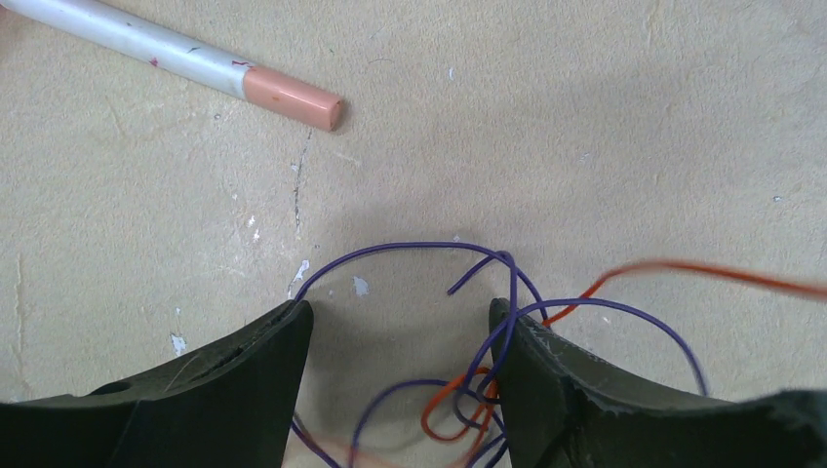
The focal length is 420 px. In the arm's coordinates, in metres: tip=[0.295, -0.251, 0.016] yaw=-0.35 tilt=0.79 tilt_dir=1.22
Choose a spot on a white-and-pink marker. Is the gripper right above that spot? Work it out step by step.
White-and-pink marker: pixel (323, 107)
Spot straight below the gripper: (398, 306)
Error right in the image ≈ -0.023 m
Error up in the image ≈ 0.067 m
Image right, in the arm's axes = (cos(yaw), sin(yaw)) = (cos(-0.35), sin(-0.35)) = (0.939, -0.343)
Image up, in the arm's axes = (-sin(yaw), cos(yaw)) = (0.343, 0.939)
Move = error right × image right + error up × image up = -0.023 × (0.939, -0.343) + 0.067 × (0.343, 0.939) = (0.001, 0.071) m
New position = tip + move = (0.295, -0.251) + (0.001, 0.071) = (0.296, -0.180) m
Distance to move = √(0.001² + 0.071²) = 0.071 m
Lined up (within 0.02 m)? 0.071 ≥ 0.02, so no
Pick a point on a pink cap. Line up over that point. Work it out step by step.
Pink cap: pixel (277, 92)
Spot straight below the gripper: (398, 306)
Error right in the image ≈ -0.038 m
Error up in the image ≈ 0.072 m
Image right, in the arm's axes = (cos(yaw), sin(yaw)) = (cos(-0.35), sin(-0.35)) = (0.939, -0.343)
Image up, in the arm's axes = (-sin(yaw), cos(yaw)) = (0.343, 0.939)
Move = error right × image right + error up × image up = -0.038 × (0.939, -0.343) + 0.072 × (0.343, 0.939) = (-0.011, 0.081) m
New position = tip + move = (0.295, -0.251) + (-0.011, 0.081) = (0.284, -0.170) m
Distance to move = √((-0.011)² + 0.081²) = 0.082 m
Lined up to begin with (within 0.02 m)? 0.082 ≥ 0.02, so no
